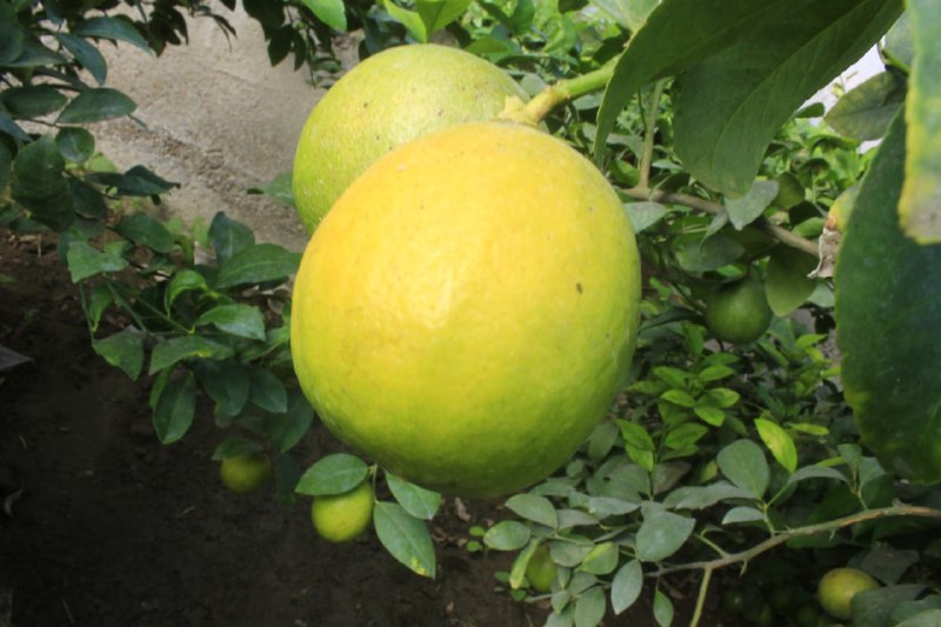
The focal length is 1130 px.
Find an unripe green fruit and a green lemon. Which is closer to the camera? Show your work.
Unripe green fruit: at (389, 114), depth ≈ 26.3 cm
Green lemon: at (467, 309), depth ≈ 21.4 cm
Compare the depths: 21.4 < 26.3
Closer: green lemon
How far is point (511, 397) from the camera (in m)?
0.215
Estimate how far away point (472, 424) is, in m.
0.216
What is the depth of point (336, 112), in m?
0.271
